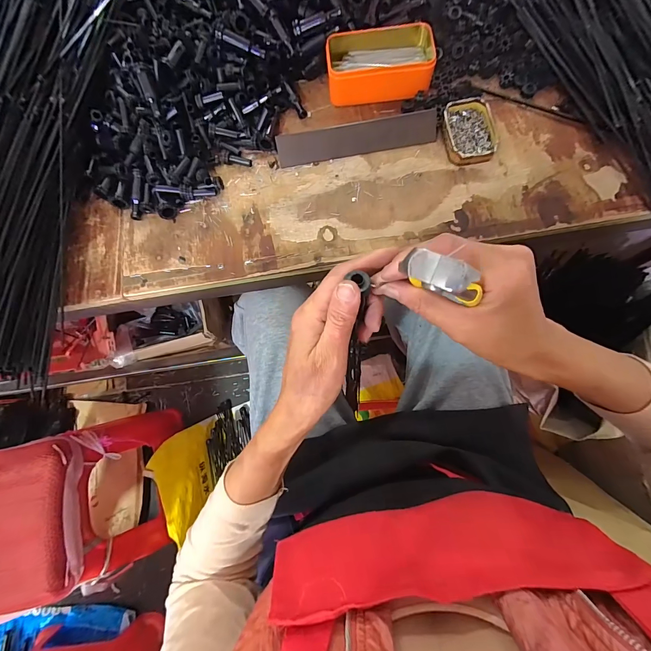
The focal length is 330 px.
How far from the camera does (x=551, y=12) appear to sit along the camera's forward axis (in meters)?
0.439

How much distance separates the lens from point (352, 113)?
0.475 m

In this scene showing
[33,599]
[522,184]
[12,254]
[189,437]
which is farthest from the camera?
[189,437]

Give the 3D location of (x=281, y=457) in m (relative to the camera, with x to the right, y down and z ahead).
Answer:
(-0.037, 0.113, 0.281)

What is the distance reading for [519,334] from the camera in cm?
21.9

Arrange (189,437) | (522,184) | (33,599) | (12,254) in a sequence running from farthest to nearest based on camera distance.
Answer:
(189,437) > (33,599) > (522,184) > (12,254)

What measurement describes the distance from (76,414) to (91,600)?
0.555m

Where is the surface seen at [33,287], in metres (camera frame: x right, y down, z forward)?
(-0.349, -0.046, 0.394)

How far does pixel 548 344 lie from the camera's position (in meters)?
0.234

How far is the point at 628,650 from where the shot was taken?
0.495 feet

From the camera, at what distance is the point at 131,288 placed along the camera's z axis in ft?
1.409

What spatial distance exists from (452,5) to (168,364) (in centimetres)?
103.9

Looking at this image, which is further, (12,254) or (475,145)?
(475,145)

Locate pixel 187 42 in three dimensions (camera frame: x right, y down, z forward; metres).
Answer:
(-0.182, -0.375, 0.436)

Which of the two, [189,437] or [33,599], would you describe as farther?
[189,437]

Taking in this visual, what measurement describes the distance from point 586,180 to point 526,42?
211mm

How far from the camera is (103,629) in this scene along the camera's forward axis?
3.067 feet

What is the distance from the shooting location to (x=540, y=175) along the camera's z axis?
43.0 cm

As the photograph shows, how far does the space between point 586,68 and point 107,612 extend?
1.603 m

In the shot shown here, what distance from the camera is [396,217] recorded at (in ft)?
1.427

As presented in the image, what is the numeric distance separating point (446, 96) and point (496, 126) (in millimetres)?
81

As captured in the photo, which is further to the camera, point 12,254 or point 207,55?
point 207,55

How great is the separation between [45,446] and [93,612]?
68.7 centimetres
